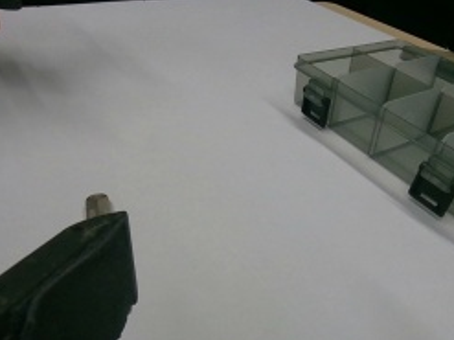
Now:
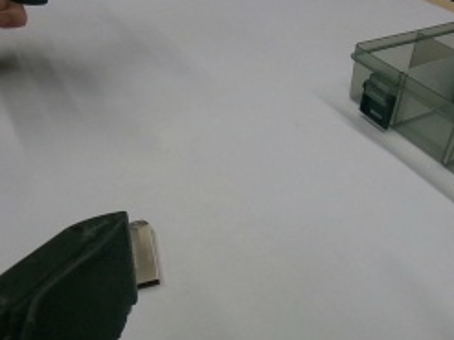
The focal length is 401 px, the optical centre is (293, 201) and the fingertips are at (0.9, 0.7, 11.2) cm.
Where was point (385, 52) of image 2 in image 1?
[324, 64]
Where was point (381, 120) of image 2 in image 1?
[319, 120]
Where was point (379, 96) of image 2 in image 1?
[316, 98]
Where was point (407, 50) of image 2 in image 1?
[344, 63]
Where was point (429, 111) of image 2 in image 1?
[362, 114]
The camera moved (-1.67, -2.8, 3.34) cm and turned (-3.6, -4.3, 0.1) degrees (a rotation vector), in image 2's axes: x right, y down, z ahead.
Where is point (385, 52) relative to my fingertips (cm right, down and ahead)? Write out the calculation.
Same point in image 1: (324, 64)
Lens distortion: small
With the camera's turn undone = (324, 64) rotated by (3.6, 4.3, -0.1) degrees = (355, 34)
Parallax in x = 355 - 385 = -30 px
Pixels from centre = 355 - 293 = 62 px
Depth = (focal length * move right - pixels from centre * move ahead) / parallax = (401 * (-1.67) - 62 * 3.34) / (-30) = (-669.67 - 207.08) / (-30) = -876.75 / (-30) = 29.2 cm
Right of the camera = (x - centre x) * depth / focal length = (385 - 293) * 29.2 / 401 = 6.7 cm
Down from the camera = (y - centre y) * depth / focal length = (52 - 201) * 29.2 / 401 = -10.8 cm
Offset = (right, down, depth) - fingertips = (6.7, -10.8, 29.2) - (0.9, 0.7, 11.2) = (5.8, -11.5, 18.0) cm
Between the fingers? no
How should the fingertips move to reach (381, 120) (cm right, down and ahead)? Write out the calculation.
Same point in image 1: (319, 120)
Lens distortion: small
With the camera's turn undone = (319, 120) rotated by (3.6, 4.3, -0.1) degrees = (350, 93)
Parallax in x = 350 - 381 = -31 px
Pixels from centre = 350 - 293 = 57 px
Depth = (focal length * move right - pixels from centre * move ahead) / parallax = (401 * (-1.67) - 57 * 3.34) / (-31) = (-669.67 - 190.38) / (-31) = -860.05 / (-31) = 27.7 cm
Right of the camera = (x - centre x) * depth / focal length = (381 - 293) * 27.7 / 401 = 6.1 cm
Down from the camera = (y - centre y) * depth / focal length = (120 - 201) * 27.7 / 401 = -5.6 cm
Offset = (right, down, depth) - fingertips = (6.1, -5.6, 27.7) - (0.9, 0.7, 11.2) = (5.2, -6.3, 16.5) cm
Between the fingers? no
